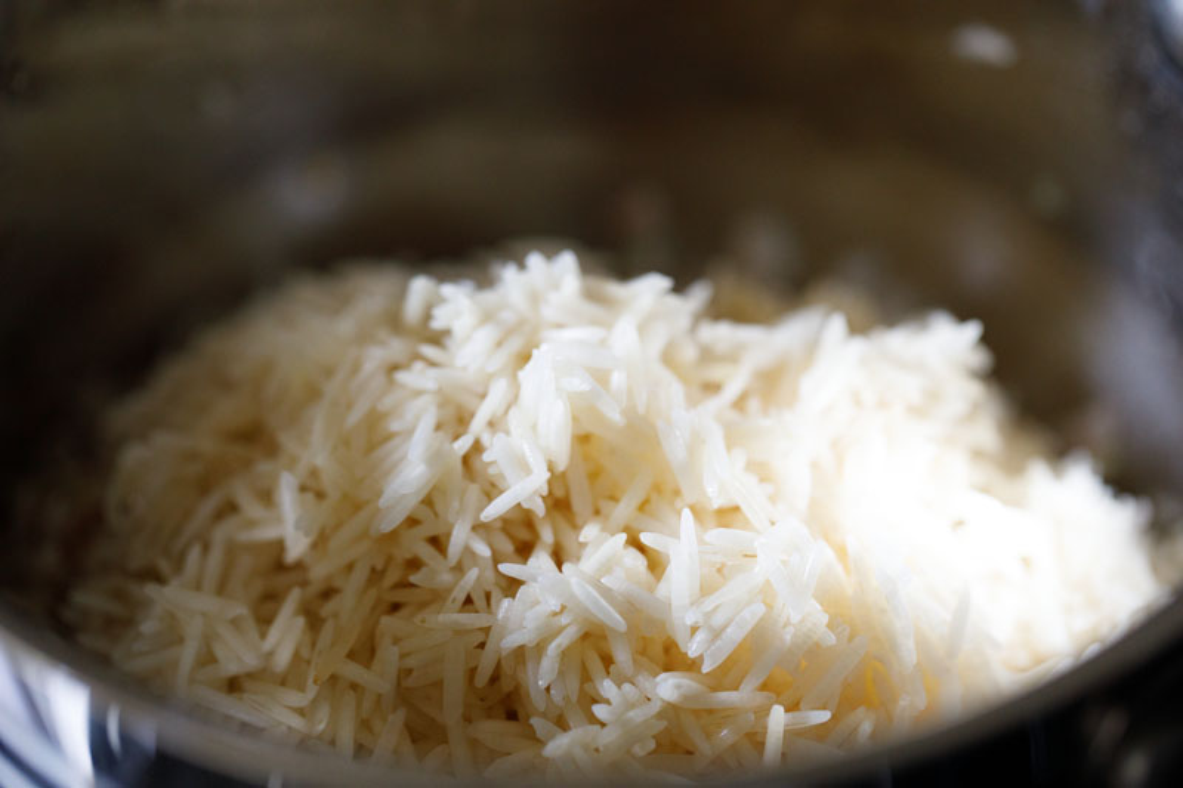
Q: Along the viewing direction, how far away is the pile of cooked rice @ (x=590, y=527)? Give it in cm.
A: 20.4 centimeters
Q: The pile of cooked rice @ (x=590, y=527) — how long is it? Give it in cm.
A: 13.0 centimeters
